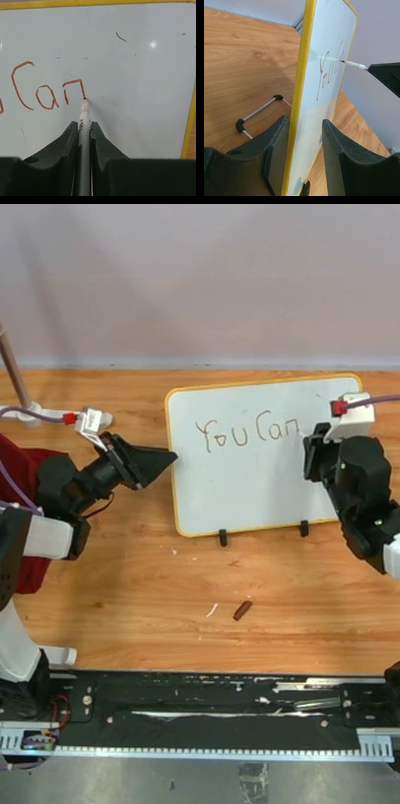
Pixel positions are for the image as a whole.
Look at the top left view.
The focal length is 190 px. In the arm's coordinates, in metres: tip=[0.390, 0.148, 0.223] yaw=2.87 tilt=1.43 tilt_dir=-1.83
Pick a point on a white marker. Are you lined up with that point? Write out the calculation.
White marker: pixel (84, 113)
Where the gripper would land if lowered straight down: (100, 176)
Offset right in the image ≈ -0.002 m
Offset up in the image ≈ 0.016 m
Image right, in the arm's axes = (cos(yaw), sin(yaw)) = (cos(2.87), sin(2.87)) = (-0.963, 0.268)
Image up, in the arm's axes = (-sin(yaw), cos(yaw)) = (-0.268, -0.963)
Move = offset right × image right + offset up × image up = -0.002 × (-0.963, 0.268) + 0.016 × (-0.268, -0.963) = (-0.002, -0.016) m
Target = tip + move = (0.390, 0.148) + (-0.002, -0.016) = (0.388, 0.132) m
Distance to move = √((-0.002)² + (-0.016)²) = 0.016 m
Lined up (within 0.02 m)? 0.016 < 0.02, so yes
